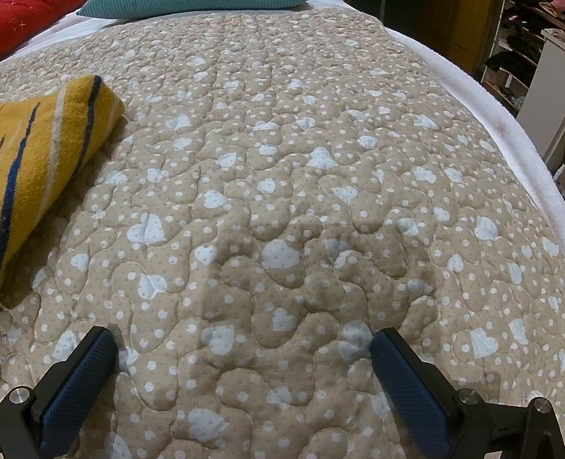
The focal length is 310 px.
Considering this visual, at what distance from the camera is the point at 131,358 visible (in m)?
0.106

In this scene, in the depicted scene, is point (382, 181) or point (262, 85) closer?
point (382, 181)

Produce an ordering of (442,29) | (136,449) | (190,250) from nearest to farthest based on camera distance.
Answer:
(136,449) < (190,250) < (442,29)

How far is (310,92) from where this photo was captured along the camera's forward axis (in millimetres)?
244

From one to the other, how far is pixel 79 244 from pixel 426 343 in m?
0.177

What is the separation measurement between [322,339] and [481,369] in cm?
8.2

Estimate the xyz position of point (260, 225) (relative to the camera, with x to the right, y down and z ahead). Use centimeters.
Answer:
(-1.1, -0.2, 15.3)

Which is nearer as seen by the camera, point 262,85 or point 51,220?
point 51,220

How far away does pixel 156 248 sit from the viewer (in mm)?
138

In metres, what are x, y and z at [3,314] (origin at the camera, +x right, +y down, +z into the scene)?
(-0.139, 0.043, 0.103)

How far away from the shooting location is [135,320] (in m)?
0.116

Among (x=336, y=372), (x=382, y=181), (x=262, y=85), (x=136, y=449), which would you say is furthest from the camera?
(x=262, y=85)

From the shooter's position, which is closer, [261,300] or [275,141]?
[261,300]

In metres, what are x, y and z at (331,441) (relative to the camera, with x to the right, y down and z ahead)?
(0.022, 0.080, 0.097)

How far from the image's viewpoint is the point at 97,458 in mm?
77

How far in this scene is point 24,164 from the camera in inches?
4.49

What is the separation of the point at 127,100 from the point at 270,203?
0.174 m

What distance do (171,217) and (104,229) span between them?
0.122 feet

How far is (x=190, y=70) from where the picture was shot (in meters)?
0.262

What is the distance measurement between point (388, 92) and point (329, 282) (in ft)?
0.679

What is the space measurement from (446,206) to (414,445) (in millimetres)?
134

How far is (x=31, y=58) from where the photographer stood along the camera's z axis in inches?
11.73

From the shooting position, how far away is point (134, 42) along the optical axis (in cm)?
30.2
